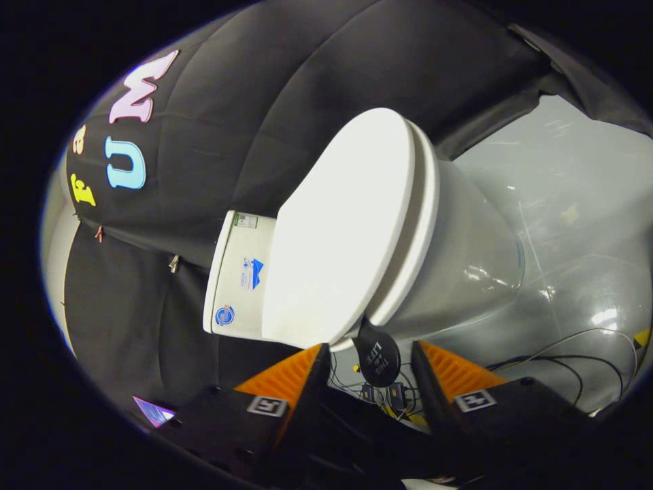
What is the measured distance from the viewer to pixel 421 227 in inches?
5.51

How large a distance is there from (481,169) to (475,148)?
0.270 ft

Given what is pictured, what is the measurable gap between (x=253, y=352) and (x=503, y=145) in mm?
1557

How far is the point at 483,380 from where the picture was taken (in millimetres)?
66

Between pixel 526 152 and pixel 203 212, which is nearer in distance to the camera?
pixel 526 152

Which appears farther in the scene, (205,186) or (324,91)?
(205,186)

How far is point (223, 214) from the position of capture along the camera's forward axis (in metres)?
0.925

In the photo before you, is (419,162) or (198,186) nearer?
(419,162)

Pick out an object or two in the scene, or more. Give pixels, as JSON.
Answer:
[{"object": "closed toilet lid", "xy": [343, 224]}]

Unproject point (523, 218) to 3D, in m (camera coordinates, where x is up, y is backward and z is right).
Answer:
(0.066, -0.306, 0.376)

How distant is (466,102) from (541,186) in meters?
0.332

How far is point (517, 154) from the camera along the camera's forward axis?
1.035ft

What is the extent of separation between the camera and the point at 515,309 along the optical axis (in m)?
0.288

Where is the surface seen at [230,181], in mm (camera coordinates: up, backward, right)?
(267, -746, -366)

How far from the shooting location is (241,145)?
603 millimetres

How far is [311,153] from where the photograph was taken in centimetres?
62.5

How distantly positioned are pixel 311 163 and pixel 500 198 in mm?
542

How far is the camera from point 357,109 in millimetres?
479
